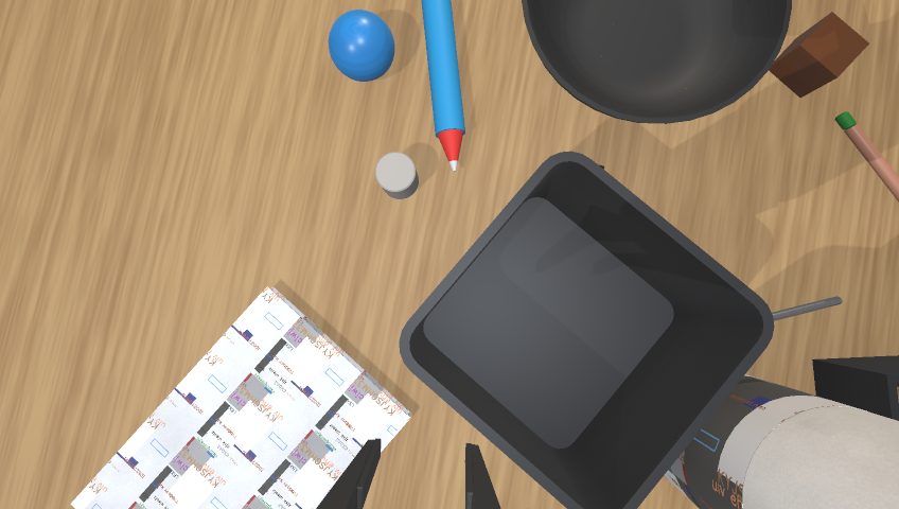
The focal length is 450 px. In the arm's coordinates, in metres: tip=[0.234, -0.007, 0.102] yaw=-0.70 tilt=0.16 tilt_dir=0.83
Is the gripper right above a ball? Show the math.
Ball: pixel (362, 46)
Spot straight below the gripper: (439, 372)
Offset right in the picture ≈ -0.050 m
Offset up in the picture ≈ 0.188 m
Picture right, in the arm's axes = (cos(yaw), sin(yaw)) = (cos(-0.70), sin(-0.70)) = (0.765, -0.644)
Picture up, in the arm's axes = (-sin(yaw), cos(yaw)) = (0.644, 0.765)
Move = offset right · picture right + offset up · picture up = -0.050 · (0.765, -0.644) + 0.188 · (0.644, 0.765) = (0.083, 0.176) m
New position = tip + move = (0.234, -0.007) + (0.083, 0.176) = (0.317, 0.169) m
Distance to move = √(0.083² + 0.176²) = 0.195 m
Lined up (within 0.02 m)? 0.195 ≥ 0.02, so no
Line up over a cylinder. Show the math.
Cylinder: pixel (397, 175)
Spot straight below the gripper: (439, 372)
Offset right in the picture ≈ -0.028 m
Offset up in the picture ≈ 0.117 m
Picture right, in the arm's axes = (cos(yaw), sin(yaw)) = (cos(-0.70), sin(-0.70)) = (0.765, -0.644)
Picture up, in the arm's axes = (-sin(yaw), cos(yaw)) = (0.644, 0.765)
Move = offset right · picture right + offset up · picture up = -0.028 · (0.765, -0.644) + 0.117 · (0.644, 0.765) = (0.054, 0.108) m
New position = tip + move = (0.234, -0.007) + (0.054, 0.108) = (0.288, 0.101) m
Distance to move = √(0.054² + 0.108²) = 0.121 m
Lined up before the move (within 0.02 m)? 0.121 ≥ 0.02, so no
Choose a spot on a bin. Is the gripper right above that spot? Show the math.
Bin: pixel (586, 336)
Spot straight below the gripper: (439, 372)
Offset right in the picture ≈ 0.089 m
Offset up in the picture ≈ 0.026 m
Picture right, in the arm's axes = (cos(yaw), sin(yaw)) = (cos(-0.70), sin(-0.70)) = (0.765, -0.644)
Picture up, in the arm's axes = (-sin(yaw), cos(yaw)) = (0.644, 0.765)
Move = offset right · picture right + offset up · picture up = 0.089 · (0.765, -0.644) + 0.026 · (0.644, 0.765) = (0.085, -0.037) m
New position = tip + move = (0.234, -0.007) + (0.085, -0.037) = (0.319, -0.044) m
Distance to move = √(0.085² + (-0.037)²) = 0.093 m
Lined up (within 0.02 m)? 0.093 ≥ 0.02, so no
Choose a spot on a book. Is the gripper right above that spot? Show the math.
Book: pixel (252, 422)
Spot straight below the gripper: (439, 372)
Offset right in the picture ≈ -0.110 m
Offset up in the picture ≈ -0.032 m
Picture right, in the arm's axes = (cos(yaw), sin(yaw)) = (cos(-0.70), sin(-0.70)) = (0.765, -0.644)
Picture up, in the arm's axes = (-sin(yaw), cos(yaw)) = (0.644, 0.765)
Move = offset right · picture right + offset up · picture up = -0.110 · (0.765, -0.644) + (-0.032) · (0.644, 0.765) = (-0.105, 0.046) m
New position = tip + move = (0.234, -0.007) + (-0.105, 0.046) = (0.129, 0.039) m
Distance to move = √((-0.105)² + 0.046²) = 0.115 m
Lined up (within 0.02 m)? 0.115 ≥ 0.02, so no
